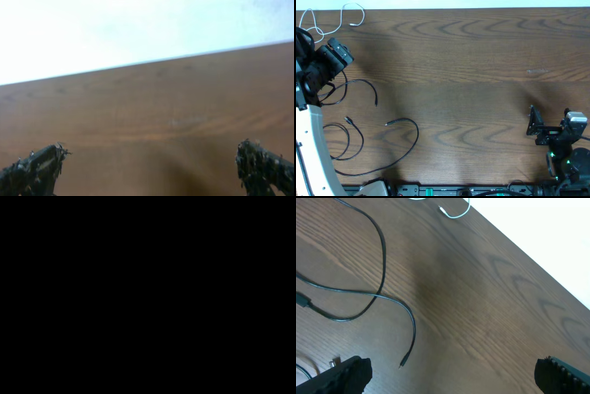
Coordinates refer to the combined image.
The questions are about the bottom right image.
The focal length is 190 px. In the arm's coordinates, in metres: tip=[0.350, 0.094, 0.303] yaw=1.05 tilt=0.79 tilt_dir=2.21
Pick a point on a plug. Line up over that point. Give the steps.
Plug: at (296, 297)
Going straight down, the gripper lands at: (396, 353)
Offset right in the image ≈ -0.183 m
Offset up in the image ≈ 0.096 m
Image right, in the arm's axes = (cos(yaw), sin(yaw)) = (cos(1.05), sin(1.05)) = (0.498, 0.867)
Image up, in the arm's axes = (-sin(yaw), cos(yaw)) = (-0.867, 0.498)
Move = offset right · image right + offset up · image up = -0.183 · (0.498, 0.867) + 0.096 · (-0.867, 0.498) = (-0.174, -0.111) m
New position = tip + move = (0.350, 0.094) + (-0.174, -0.111) = (0.176, -0.017) m
Distance to move = √((-0.174)² + (-0.111)²) = 0.206 m
Lined up before the move (within 0.02 m)? 0.206 ≥ 0.02, so no
